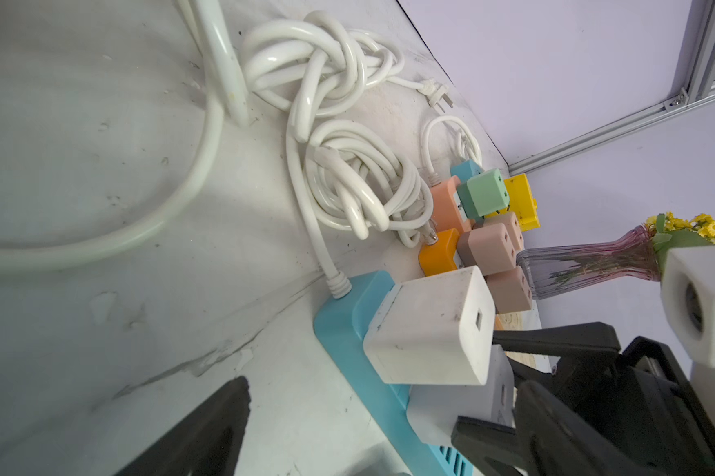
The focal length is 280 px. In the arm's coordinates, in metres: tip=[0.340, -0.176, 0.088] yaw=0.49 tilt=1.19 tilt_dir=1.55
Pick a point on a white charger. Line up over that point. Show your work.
White charger: at (437, 403)
Going straight down, the gripper lands at: (272, 396)
Error right in the picture ≈ 0.071 m
Error up in the picture ≈ -0.004 m
Picture right, in the arm's axes = (cos(yaw), sin(yaw)) = (cos(0.49), sin(0.49)) = (0.882, 0.471)
Picture up, in the arm's axes = (-sin(yaw), cos(yaw)) = (-0.471, 0.882)
Move = error right × picture right + error up × picture up = 0.071 × (0.882, 0.471) + (-0.004) × (-0.471, 0.882) = (0.065, 0.030) m
Target = tip + move = (0.340, -0.176) + (0.065, 0.030) = (0.405, -0.146) m
Distance to move = √(0.065² + 0.030²) = 0.072 m
Lined up to begin with (within 0.02 m)? 0.072 ≥ 0.02, so no
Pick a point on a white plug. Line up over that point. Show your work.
White plug: at (428, 337)
Going straight down, the gripper lands at: (272, 396)
Error right in the picture ≈ 0.031 m
Error up in the picture ≈ 0.022 m
Picture right, in the arm's axes = (cos(yaw), sin(yaw)) = (cos(0.49), sin(0.49)) = (0.882, 0.471)
Picture up, in the arm's axes = (-sin(yaw), cos(yaw)) = (-0.471, 0.882)
Move = error right × picture right + error up × picture up = 0.031 × (0.882, 0.471) + 0.022 × (-0.471, 0.882) = (0.017, 0.034) m
Target = tip + move = (0.340, -0.176) + (0.017, 0.034) = (0.357, -0.142) m
Distance to move = √(0.017² + 0.034²) = 0.038 m
Lined up to begin with (within 0.02 m)? 0.038 ≥ 0.02, so no
